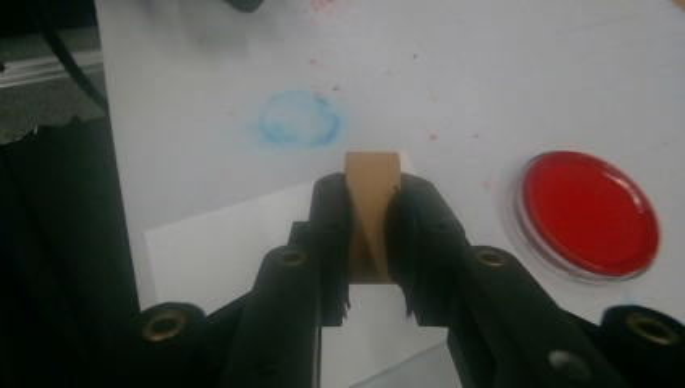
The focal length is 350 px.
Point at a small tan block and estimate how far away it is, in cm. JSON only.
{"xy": [372, 207], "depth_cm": 9.9}
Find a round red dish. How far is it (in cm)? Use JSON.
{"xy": [587, 212], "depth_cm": 19.3}
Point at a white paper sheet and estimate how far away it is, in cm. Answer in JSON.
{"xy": [218, 249], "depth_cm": 17.5}
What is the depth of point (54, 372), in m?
0.161
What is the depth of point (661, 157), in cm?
23.8
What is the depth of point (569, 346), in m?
0.050
